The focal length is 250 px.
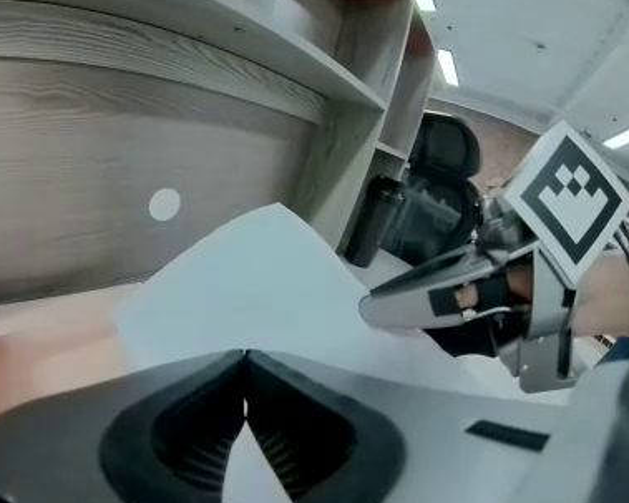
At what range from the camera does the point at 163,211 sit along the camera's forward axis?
300 millimetres

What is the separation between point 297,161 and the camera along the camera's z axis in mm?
487

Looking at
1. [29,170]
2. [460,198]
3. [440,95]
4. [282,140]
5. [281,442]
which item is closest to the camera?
[281,442]

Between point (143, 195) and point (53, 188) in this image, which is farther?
point (143, 195)

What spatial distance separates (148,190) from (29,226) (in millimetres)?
153

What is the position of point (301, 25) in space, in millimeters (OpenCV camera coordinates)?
(1, -367, 324)

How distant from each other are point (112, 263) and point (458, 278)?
37.7 centimetres

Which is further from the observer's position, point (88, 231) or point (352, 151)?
point (352, 151)

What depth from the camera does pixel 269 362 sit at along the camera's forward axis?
9.8cm

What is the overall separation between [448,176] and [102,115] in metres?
0.773

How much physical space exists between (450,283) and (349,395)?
4.44 inches

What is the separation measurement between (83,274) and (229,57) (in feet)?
1.133

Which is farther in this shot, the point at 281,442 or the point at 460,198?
the point at 460,198

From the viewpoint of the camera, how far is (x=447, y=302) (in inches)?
6.28

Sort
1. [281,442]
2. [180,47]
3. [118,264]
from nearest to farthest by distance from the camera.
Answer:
[281,442], [180,47], [118,264]

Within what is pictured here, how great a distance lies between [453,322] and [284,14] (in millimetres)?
439

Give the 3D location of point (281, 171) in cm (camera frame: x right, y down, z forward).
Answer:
(-6.0, -15.3, 46.5)

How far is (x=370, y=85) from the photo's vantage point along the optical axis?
0.405m

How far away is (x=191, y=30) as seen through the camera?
0.175 m

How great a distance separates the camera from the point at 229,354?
0.332 ft

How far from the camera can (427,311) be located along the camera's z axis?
168 millimetres

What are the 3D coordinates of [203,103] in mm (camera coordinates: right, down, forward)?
(-134, -191, 265)

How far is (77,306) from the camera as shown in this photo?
16.6cm
